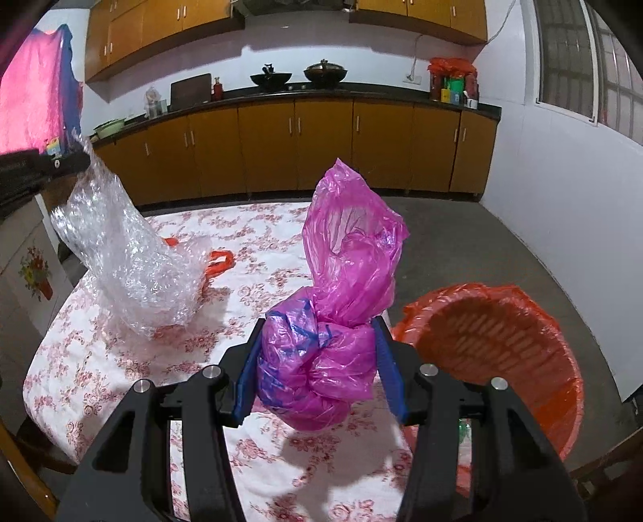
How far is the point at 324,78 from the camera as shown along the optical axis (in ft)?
4.585

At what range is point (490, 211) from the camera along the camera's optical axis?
166.2 cm

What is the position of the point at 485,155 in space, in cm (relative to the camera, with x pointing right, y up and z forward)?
(129.9, 84.1, 150.7)

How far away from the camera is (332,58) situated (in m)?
1.535

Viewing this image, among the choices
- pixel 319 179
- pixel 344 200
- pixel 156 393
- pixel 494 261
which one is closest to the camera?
pixel 156 393

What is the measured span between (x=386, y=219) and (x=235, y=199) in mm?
1823

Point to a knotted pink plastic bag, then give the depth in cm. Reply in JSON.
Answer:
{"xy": [334, 313], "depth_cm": 11.1}

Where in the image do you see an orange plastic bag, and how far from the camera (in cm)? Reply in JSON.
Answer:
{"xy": [219, 261], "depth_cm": 35.0}

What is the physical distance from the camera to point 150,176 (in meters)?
1.546

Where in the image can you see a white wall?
[583, 201]

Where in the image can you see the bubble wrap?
(129, 257)

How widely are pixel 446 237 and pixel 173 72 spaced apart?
262.9 cm

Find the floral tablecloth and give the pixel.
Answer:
(101, 374)

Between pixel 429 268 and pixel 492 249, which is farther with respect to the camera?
pixel 492 249

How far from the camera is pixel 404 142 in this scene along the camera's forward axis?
1.505 m

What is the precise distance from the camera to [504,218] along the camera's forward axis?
1484mm

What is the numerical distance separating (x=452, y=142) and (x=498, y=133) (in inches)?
17.86

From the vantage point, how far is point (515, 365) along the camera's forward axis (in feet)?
0.937

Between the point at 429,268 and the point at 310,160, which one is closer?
the point at 429,268

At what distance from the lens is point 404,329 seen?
25.9cm

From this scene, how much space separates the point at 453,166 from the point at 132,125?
8.262 ft

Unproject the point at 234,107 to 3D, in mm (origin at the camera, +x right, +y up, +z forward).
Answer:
(-567, 1011, 1324)
